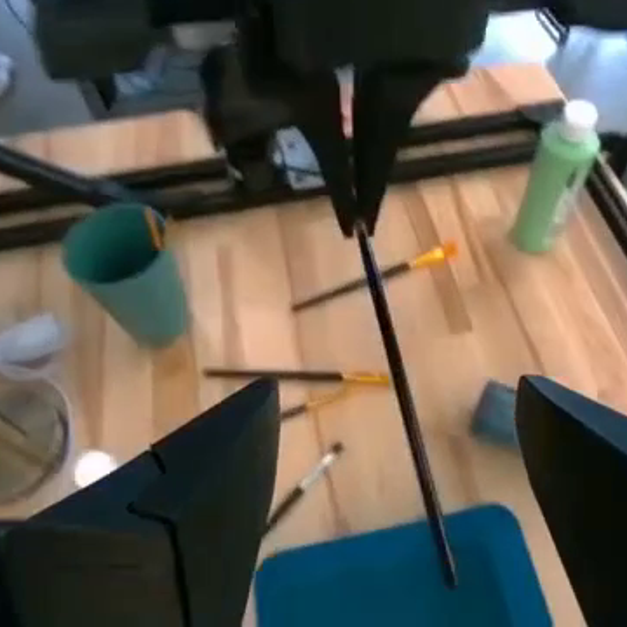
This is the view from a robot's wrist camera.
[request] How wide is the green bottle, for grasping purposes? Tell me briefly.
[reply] Roughly 46 mm.
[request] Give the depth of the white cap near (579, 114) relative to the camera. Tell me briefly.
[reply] About 472 mm.
